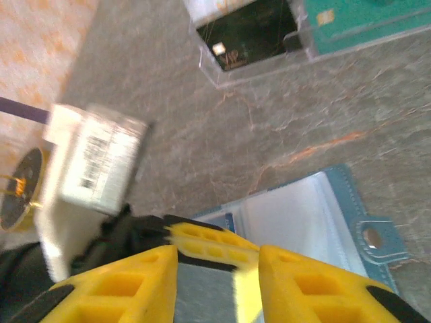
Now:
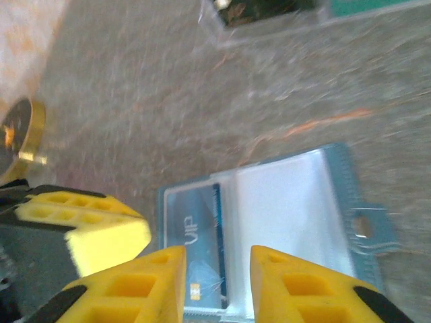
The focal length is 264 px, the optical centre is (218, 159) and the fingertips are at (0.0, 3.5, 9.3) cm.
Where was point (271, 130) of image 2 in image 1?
[275, 158]
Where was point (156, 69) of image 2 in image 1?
[161, 112]
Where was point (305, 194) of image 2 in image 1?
[313, 213]
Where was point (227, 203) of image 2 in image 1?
[240, 230]
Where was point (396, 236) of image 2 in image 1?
[406, 247]
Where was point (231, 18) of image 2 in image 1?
[229, 61]
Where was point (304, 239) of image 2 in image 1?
[316, 255]
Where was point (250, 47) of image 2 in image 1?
[247, 86]
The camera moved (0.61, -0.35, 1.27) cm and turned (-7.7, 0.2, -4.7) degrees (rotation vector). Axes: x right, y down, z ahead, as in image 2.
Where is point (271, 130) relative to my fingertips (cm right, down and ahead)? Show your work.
Match in image 1: (275, 158)
Lens distortion: small
Corrected for the turn = (275, 158) rotated by (7.7, -0.2, 4.7) degrees = (276, 127)
Shift in x = 276 - 271 = 5 px, too small to triangulate
Estimated depth ≈ 19.7 cm
Right of the camera = (x - centre x) · depth / focal length = (271 - 218) · 19.7 / 264 = 4.0 cm
Down from the camera = (y - centre y) · depth / focal length = (130 - 159) · 19.7 / 264 = -2.2 cm
From the fingertips = (right, down, depth) - fingertips = (4.0, -2.2, 19.7) - (0.0, 3.5, 9.3) = (4.0, -5.7, 10.4) cm
Would the fingertips close on that exact spot? no
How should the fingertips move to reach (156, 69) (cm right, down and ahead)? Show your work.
Match in image 1: (161, 112)
Lens distortion: small
Corrected for the turn = (161, 112) rotated by (7.7, -0.2, 4.7) degrees = (164, 69)
Shift in x = 164 - 156 = 8 px, too small to triangulate
Estimated depth ≈ 29.8 cm
Right of the camera = (x - centre x) · depth / focal length = (156 - 218) · 29.8 / 264 = -7.0 cm
Down from the camera = (y - centre y) · depth / focal length = (69 - 159) · 29.8 / 264 = -10.2 cm
From the fingertips = (right, down, depth) - fingertips = (-7.0, -10.2, 29.8) - (0.0, 3.5, 9.3) = (-7.0, -13.7, 20.5) cm
Would the fingertips close on that exact spot? no
